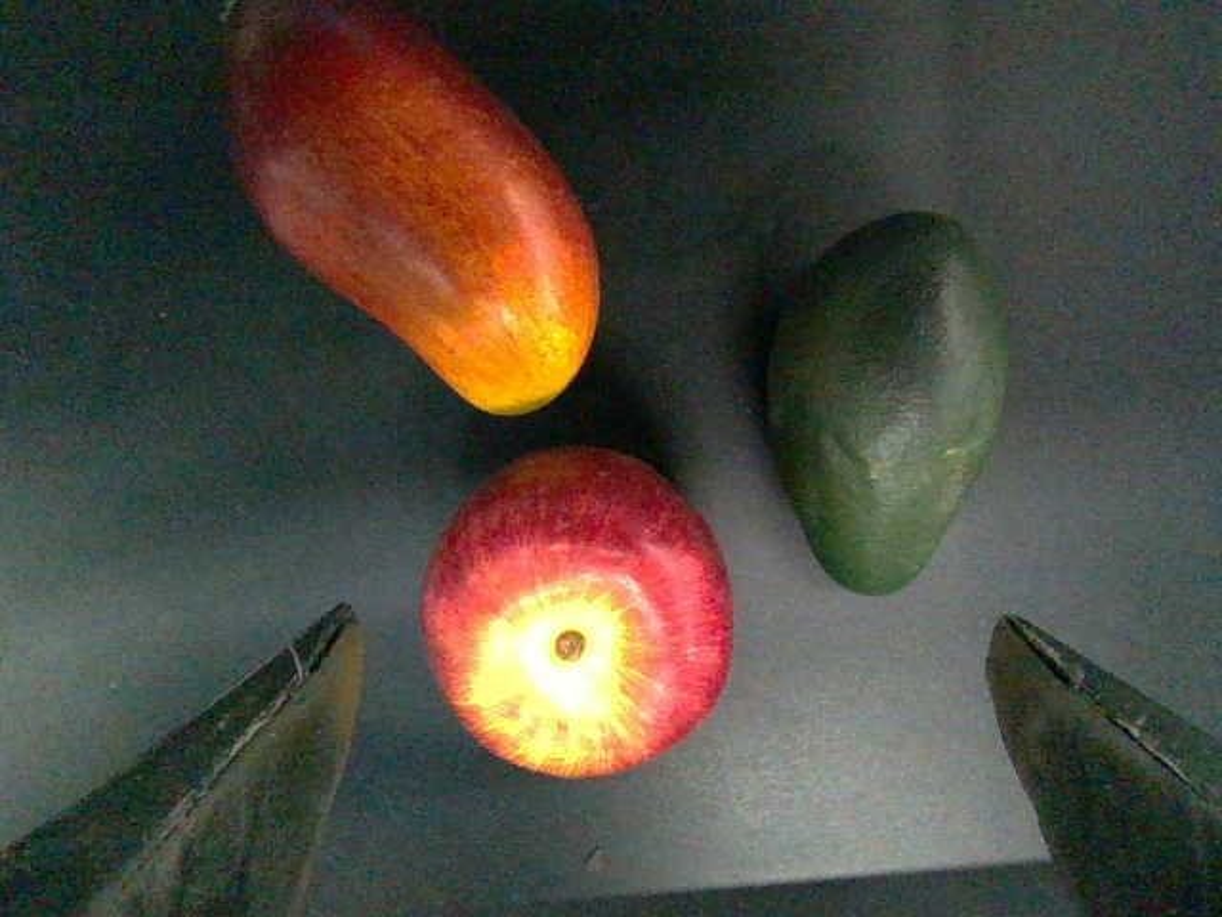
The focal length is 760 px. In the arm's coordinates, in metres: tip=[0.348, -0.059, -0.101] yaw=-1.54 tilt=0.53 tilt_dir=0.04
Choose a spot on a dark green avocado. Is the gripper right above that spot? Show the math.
Dark green avocado: at (888, 402)
Spot straight below the gripper: (646, 573)
Error right in the picture ≈ 0.054 m
Error up in the picture ≈ 0.039 m
Picture right, in the arm's axes = (cos(yaw), sin(yaw)) = (cos(-1.54), sin(-1.54)) = (0.031, -1.000)
Picture up, in the arm's axes = (-sin(yaw), cos(yaw)) = (1.000, 0.031)
Move = error right × picture right + error up × picture up = 0.054 × (0.031, -1.000) + 0.039 × (1.000, 0.031) = (0.041, -0.053) m
Goal = tip + move = (0.348, -0.059) + (0.041, -0.053) = (0.389, -0.112) m
Length of the move = √(0.041² + (-0.053)²) = 0.067 m
Lined up (within 0.02 m)? 0.067 ≥ 0.02, so no
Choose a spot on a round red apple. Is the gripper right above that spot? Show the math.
Round red apple: at (577, 612)
Spot straight below the gripper: (646, 573)
Error right in the picture ≈ -0.015 m
Error up in the picture ≈ -0.009 m
Picture right, in the arm's axes = (cos(yaw), sin(yaw)) = (cos(-1.54), sin(-1.54)) = (0.031, -1.000)
Picture up, in the arm's axes = (-sin(yaw), cos(yaw)) = (1.000, 0.031)
Move = error right × picture right + error up × picture up = -0.015 × (0.031, -1.000) + (-0.009) × (1.000, 0.031) = (-0.009, 0.015) m
Goal = tip + move = (0.348, -0.059) + (-0.009, 0.015) = (0.339, -0.044) m
Length of the move = √((-0.009)² + 0.015²) = 0.017 m
Lined up (within 0.02 m)? 0.017 < 0.02, so yes
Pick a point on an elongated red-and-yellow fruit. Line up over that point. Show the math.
Elongated red-and-yellow fruit: at (422, 191)
Spot straight below the gripper: (646, 573)
Error right in the picture ≈ -0.052 m
Error up in the picture ≈ 0.085 m
Picture right, in the arm's axes = (cos(yaw), sin(yaw)) = (cos(-1.54), sin(-1.54)) = (0.031, -1.000)
Picture up, in the arm's axes = (-sin(yaw), cos(yaw)) = (1.000, 0.031)
Move = error right × picture right + error up × picture up = -0.052 × (0.031, -1.000) + 0.085 × (1.000, 0.031) = (0.083, 0.055) m
Goal = tip + move = (0.348, -0.059) + (0.083, 0.055) = (0.431, -0.004) m
Length of the move = √(0.083² + 0.055²) = 0.100 m
Lined up before moving (within 0.02 m)? 0.100 ≥ 0.02, so no
